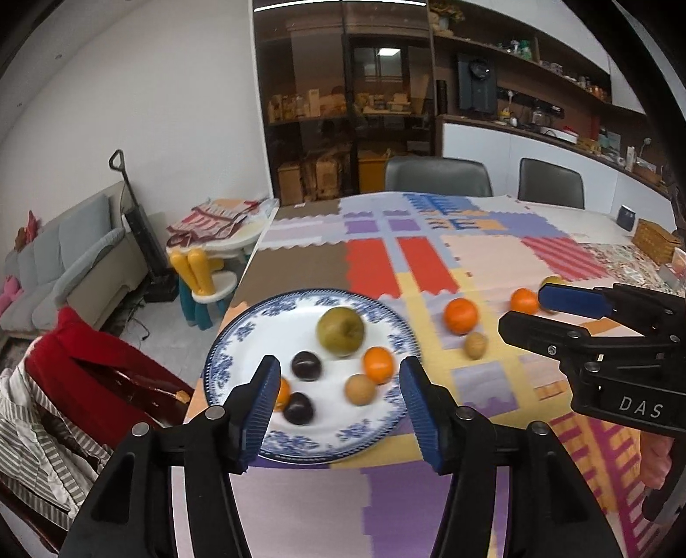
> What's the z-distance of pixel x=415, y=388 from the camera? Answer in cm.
9.2 cm
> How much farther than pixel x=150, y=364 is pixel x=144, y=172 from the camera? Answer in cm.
104.2 cm
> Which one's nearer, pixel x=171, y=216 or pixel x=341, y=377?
pixel x=341, y=377
